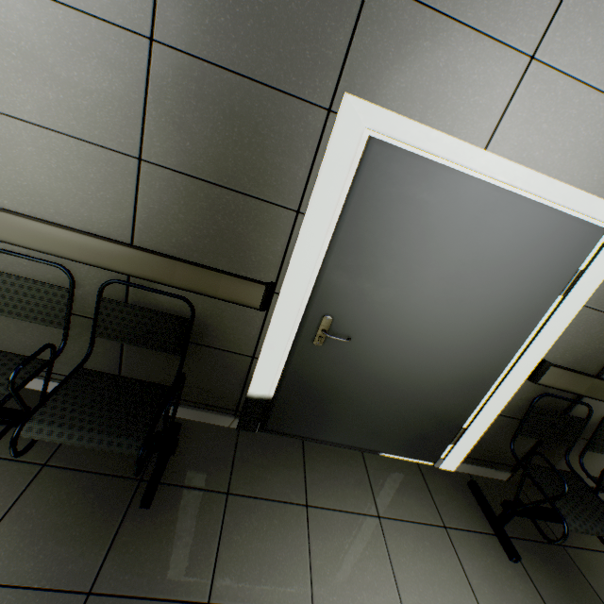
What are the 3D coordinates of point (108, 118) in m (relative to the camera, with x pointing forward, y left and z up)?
(1.40, 0.90, 0.85)

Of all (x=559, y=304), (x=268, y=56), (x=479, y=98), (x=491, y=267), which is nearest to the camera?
(x=268, y=56)

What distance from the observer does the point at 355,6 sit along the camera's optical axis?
1.28 metres

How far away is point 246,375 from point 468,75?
204 cm

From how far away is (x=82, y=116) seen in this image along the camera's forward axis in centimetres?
140

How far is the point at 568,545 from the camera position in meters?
2.27

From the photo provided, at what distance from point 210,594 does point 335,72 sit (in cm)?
246

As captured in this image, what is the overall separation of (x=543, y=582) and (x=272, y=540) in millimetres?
1806

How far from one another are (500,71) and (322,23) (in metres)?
0.85

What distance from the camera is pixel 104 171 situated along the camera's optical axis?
1.50 m

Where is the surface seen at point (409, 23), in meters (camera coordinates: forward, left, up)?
(1.31, -0.46, 1.21)

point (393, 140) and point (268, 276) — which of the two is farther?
point (268, 276)

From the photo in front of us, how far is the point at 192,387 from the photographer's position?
2088 millimetres

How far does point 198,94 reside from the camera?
138 centimetres

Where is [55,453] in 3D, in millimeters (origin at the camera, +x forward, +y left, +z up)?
(1705, 1393, -855)

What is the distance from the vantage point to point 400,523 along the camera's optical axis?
1.99 meters

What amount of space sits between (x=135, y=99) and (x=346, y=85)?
0.97 meters

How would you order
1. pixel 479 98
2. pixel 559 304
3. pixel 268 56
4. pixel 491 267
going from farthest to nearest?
pixel 559 304 > pixel 491 267 > pixel 479 98 > pixel 268 56

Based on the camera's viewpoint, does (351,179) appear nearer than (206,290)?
Yes

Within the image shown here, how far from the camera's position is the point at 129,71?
4.38ft

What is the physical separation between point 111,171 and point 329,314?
1386 millimetres

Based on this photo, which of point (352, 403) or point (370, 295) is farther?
point (352, 403)

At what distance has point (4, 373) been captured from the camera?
152 cm
